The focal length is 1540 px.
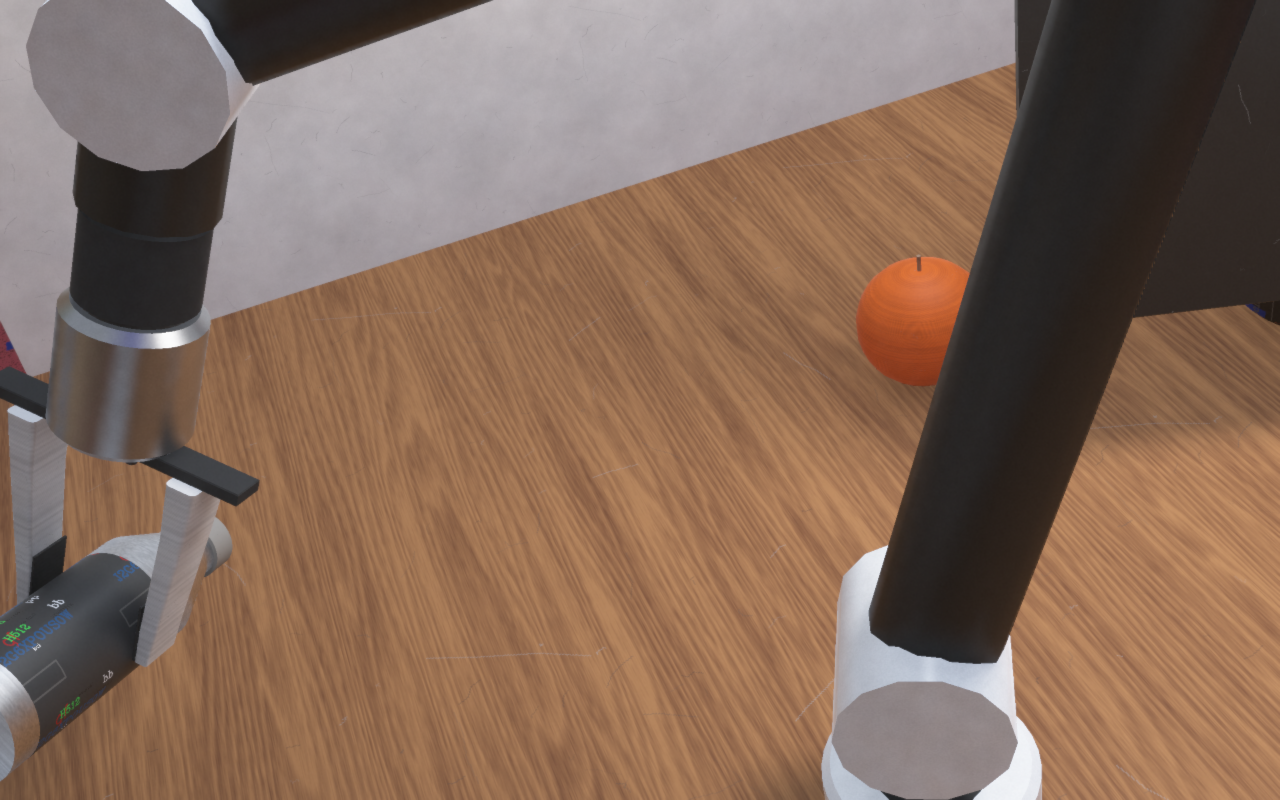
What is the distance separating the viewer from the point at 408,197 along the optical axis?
55.02 inches

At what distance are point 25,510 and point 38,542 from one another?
2.0 centimetres

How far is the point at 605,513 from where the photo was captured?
894 millimetres

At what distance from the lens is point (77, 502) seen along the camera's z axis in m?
0.99

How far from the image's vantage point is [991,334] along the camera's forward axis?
0.51 m

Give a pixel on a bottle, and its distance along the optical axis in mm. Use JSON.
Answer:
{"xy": [79, 638], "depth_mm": 650}

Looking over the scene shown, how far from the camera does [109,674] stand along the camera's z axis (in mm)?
664

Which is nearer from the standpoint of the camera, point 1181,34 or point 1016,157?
point 1181,34

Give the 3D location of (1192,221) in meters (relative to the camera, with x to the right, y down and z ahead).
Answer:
(0.270, -0.087, 0.756)

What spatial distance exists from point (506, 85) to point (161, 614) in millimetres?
806

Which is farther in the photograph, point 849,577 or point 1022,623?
point 1022,623

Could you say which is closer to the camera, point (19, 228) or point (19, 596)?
point (19, 596)

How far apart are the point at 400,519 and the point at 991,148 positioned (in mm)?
535

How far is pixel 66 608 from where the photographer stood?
2.152 ft

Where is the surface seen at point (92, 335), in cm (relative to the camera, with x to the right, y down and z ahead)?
(-21.0, -2.5, 59.4)

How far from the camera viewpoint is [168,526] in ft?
2.10

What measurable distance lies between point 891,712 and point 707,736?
168mm

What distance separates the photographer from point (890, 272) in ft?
3.01
